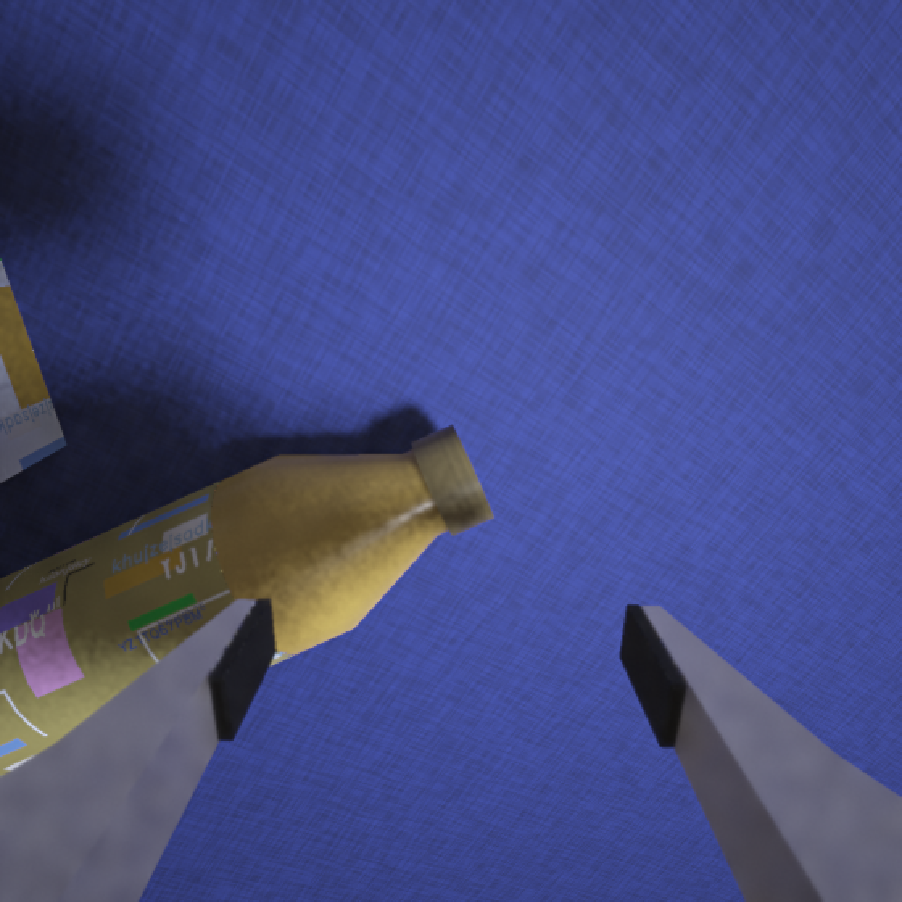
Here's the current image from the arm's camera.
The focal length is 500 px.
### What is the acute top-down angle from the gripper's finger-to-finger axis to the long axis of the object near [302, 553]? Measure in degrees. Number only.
23

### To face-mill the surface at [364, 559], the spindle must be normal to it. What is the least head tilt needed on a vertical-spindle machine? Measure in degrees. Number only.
24

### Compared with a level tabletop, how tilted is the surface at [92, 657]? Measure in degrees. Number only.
16

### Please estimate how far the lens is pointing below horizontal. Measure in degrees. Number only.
69

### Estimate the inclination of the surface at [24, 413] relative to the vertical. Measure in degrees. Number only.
0

